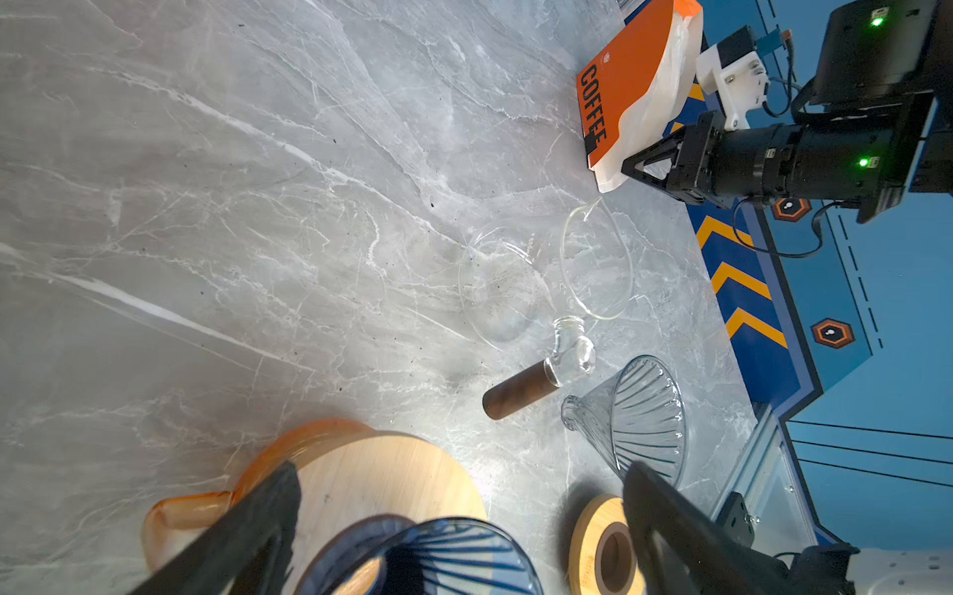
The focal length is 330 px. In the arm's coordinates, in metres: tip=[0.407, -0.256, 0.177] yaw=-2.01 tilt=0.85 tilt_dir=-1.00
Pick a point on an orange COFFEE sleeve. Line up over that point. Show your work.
Orange COFFEE sleeve: at (634, 87)
Where the gripper would land: (387, 446)
Error right in the image: about 0.274 m
Error up in the image: about 0.315 m
Image right, in the arm's axes = (cos(yaw), sin(yaw)) = (cos(-2.01), sin(-2.01)) = (-0.425, -0.905)
Image up, in the arm's axes = (-sin(yaw), cos(yaw)) = (0.905, -0.425)
Move = error right * image right + error up * image up = 0.274 * (-0.425, -0.905) + 0.315 * (0.905, -0.425) = (0.169, -0.382) m
Goal = tip + move = (0.407, -0.256) + (0.169, -0.382) = (0.576, -0.638) m
Distance to move = sqrt(0.169^2 + (-0.382)^2) = 0.418 m
Lined up already (within 0.02 m)? 0.418 >= 0.02, so no
